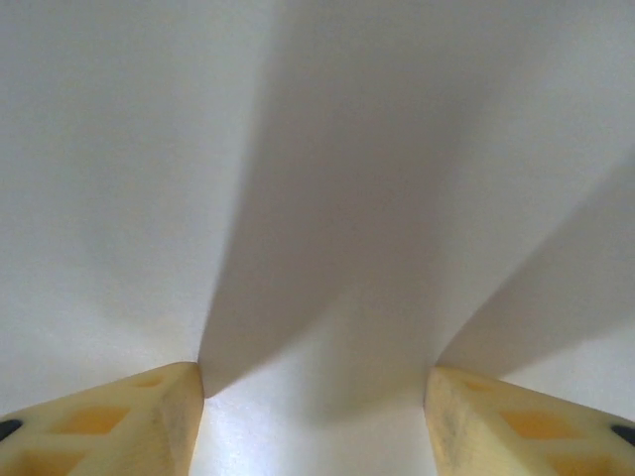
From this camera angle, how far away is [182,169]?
0.254 ft

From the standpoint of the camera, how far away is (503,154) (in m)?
0.075

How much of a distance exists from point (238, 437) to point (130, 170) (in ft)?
0.227

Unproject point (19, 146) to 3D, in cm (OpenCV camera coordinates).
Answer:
(-5.8, -1.9, 7.7)

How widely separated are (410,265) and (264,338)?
0.036 m

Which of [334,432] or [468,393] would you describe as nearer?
[468,393]

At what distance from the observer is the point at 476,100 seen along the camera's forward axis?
72 millimetres

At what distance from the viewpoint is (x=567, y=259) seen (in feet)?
0.267

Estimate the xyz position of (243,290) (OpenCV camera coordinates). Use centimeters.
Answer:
(-1.5, 1.1, 8.5)

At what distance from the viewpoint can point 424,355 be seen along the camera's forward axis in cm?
8.9

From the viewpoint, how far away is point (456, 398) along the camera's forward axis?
0.248 feet

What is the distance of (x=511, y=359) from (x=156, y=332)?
0.082 meters

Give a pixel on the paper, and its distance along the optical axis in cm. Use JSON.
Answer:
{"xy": [317, 198], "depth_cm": 7.9}

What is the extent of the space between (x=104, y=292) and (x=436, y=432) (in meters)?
0.081

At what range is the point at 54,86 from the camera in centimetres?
7.3

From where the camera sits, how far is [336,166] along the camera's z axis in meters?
0.077
